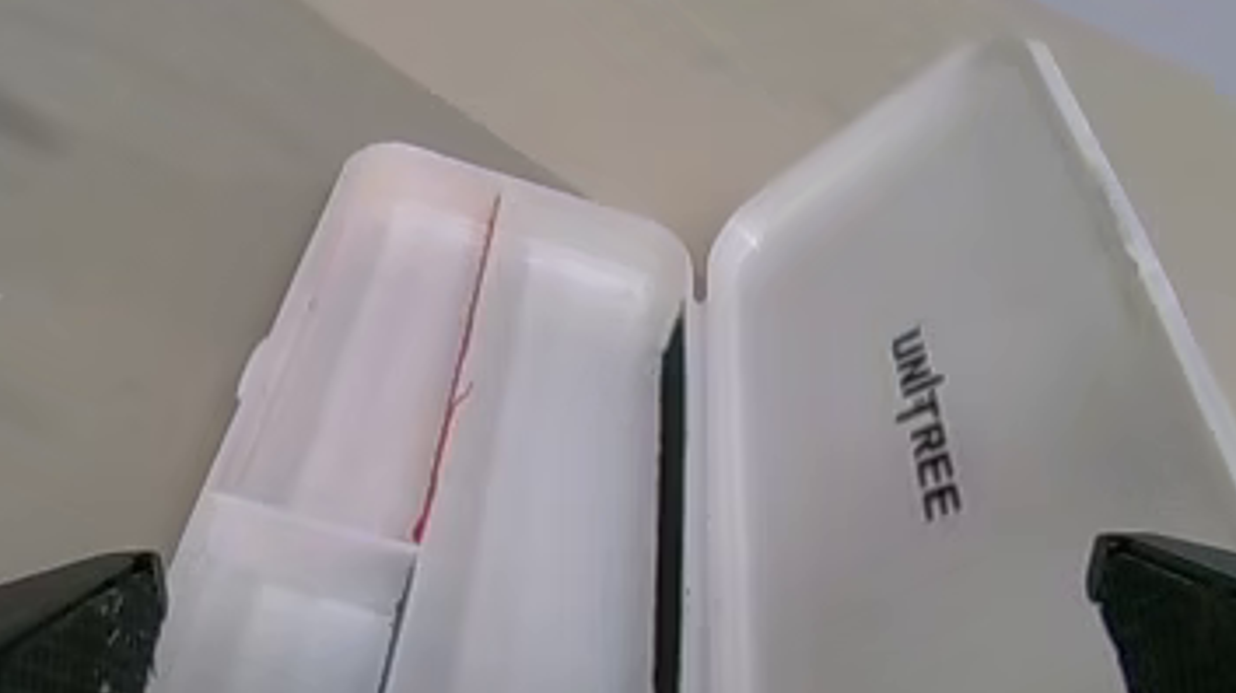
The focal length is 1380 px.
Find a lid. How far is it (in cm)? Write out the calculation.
Position in the image: (957, 383)
Opposite edges: (708, 592), (1200, 355)
Span in pixels = sqrt((1200 - 708)^2 + (592 - 355)^2) = 546 px
Physical span ≈ 9.5 cm
Depth = focal length * physical span / span in pixels = 1380 * 9.5 / 546 = 24.0 cm
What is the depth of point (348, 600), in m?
0.245
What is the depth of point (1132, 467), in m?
0.196
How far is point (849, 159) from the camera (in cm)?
31.2
